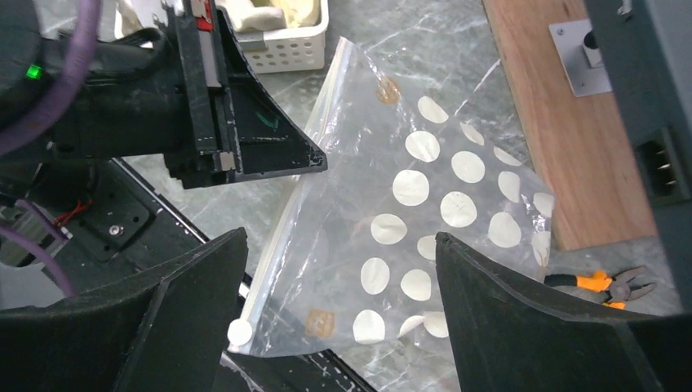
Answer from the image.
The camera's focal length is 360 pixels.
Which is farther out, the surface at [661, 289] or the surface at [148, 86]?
Probably the surface at [661, 289].
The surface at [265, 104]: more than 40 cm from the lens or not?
Nope
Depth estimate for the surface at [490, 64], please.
It's about 43.6 cm away.
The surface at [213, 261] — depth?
It's roughly 11.5 cm from the lens.
